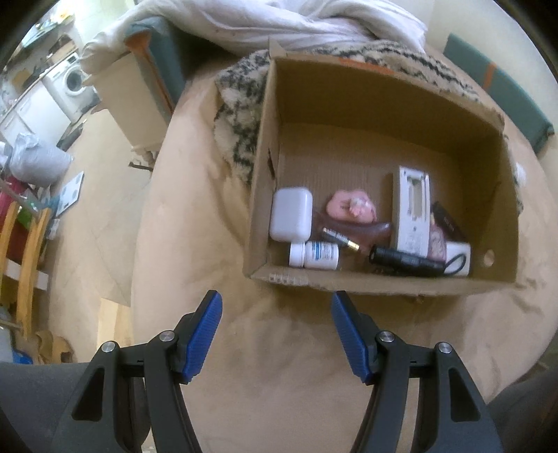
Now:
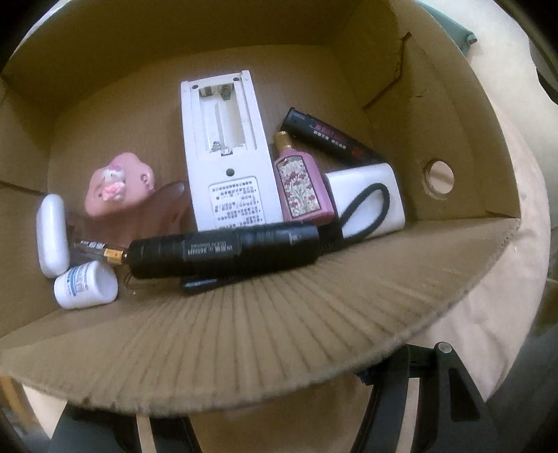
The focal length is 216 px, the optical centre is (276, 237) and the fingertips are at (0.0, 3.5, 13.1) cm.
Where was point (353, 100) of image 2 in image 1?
[462, 202]
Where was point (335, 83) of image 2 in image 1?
[457, 188]
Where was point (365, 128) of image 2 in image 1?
[464, 220]
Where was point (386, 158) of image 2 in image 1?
[469, 239]
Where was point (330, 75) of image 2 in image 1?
[456, 181]
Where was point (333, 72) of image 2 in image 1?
[458, 180]
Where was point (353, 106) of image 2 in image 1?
[461, 206]
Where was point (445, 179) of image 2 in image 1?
[494, 258]
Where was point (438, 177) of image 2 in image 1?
[488, 256]
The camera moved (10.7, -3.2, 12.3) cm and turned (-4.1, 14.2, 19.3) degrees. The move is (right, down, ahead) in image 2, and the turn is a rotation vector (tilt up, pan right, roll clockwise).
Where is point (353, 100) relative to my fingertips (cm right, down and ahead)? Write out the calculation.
Match in image 1: (462, 202)
Lens distortion: too large to triangulate
Depth by eye: about 13.8 cm
Right of the camera: about 6.1 cm
Down from the camera: about -10.8 cm
Offset = (right, down, depth) - fingertips = (6.1, -10.8, 13.8) - (0.0, 3.5, 13.1) = (6.1, -14.3, 0.7) cm
Is that point where the fingertips would close? no
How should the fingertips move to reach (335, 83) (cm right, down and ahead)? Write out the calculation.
Match in image 1: (457, 188)
Lens distortion: too large to triangulate
Depth by eye: about 13.6 cm
Right of the camera: about 4.7 cm
Down from the camera: about -12.3 cm
Offset = (right, down, depth) - fingertips = (4.7, -12.3, 13.6) - (0.0, 3.5, 13.1) = (4.7, -15.8, 0.5) cm
Is that point where the fingertips would close? no
